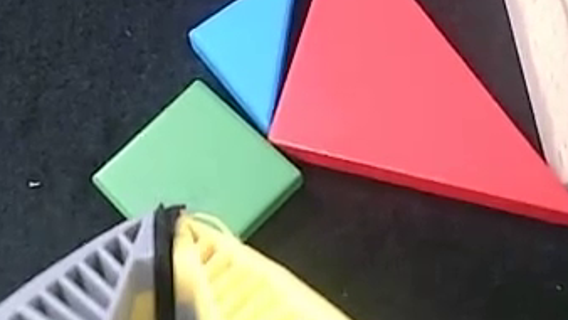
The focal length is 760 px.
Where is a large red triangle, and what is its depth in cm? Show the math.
Location: (382, 101)
Edges: (336, 169), (466, 65)
Size in the image = √((466 − 336)² + (169 − 65)²) = 166 px
Physical size ≈ 3.7 cm
Distance from the camera = focal length × physical size / size in the image = 760 × 3.7 / 166 = 16.9 cm
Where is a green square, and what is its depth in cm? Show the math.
Location: (199, 159)
Edges: (147, 129), (249, 231)
Size in the image = √((249 − 147)² + (231 − 129)²) = 144 px
Physical size ≈ 3.3 cm
Distance from the camera = focal length × physical size / size in the image = 760 × 3.3 / 144 = 17.4 cm
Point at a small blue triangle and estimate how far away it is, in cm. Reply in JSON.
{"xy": [241, 42], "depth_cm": 17.9}
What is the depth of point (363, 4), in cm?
17.9
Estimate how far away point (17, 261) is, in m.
0.176
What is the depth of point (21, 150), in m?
0.188
